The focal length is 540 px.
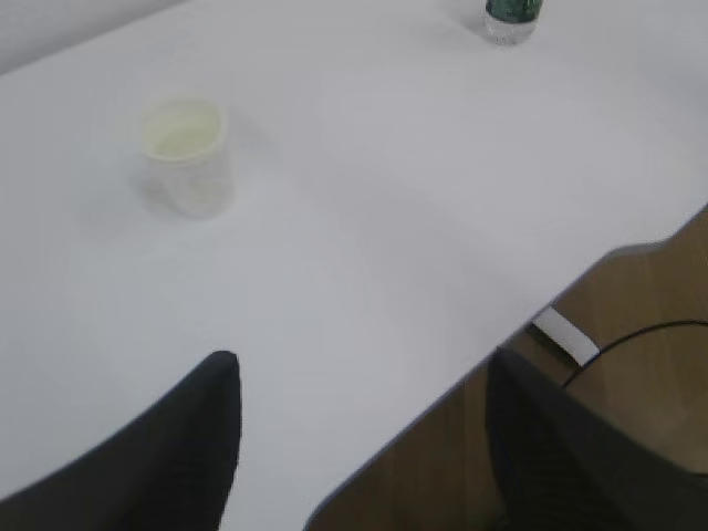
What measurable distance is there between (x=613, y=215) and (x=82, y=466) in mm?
477

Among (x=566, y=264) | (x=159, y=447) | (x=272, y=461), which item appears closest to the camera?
(x=159, y=447)

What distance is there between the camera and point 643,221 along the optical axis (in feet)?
1.53

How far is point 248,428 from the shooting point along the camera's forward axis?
37.2cm

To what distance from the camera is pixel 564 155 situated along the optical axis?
1.678 feet

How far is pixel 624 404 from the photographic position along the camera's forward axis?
106.8cm

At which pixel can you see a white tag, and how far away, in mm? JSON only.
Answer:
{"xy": [564, 336], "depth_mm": 1100}

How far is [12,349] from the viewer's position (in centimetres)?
41.0

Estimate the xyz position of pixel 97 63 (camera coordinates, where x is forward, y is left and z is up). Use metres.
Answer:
(0.600, 0.280, 0.201)

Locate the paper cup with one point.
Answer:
(185, 156)

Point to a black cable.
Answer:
(628,336)

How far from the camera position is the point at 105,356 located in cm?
40.5

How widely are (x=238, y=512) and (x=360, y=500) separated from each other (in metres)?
0.67

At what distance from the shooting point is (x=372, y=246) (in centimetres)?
45.7

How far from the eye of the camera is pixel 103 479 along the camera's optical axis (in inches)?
2.86

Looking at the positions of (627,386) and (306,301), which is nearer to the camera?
(306,301)

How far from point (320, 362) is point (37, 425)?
0.649 feet

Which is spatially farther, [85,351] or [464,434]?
[464,434]

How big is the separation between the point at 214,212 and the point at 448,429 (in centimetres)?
72.1

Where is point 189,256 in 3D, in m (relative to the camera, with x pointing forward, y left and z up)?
(0.456, 0.138, -0.007)
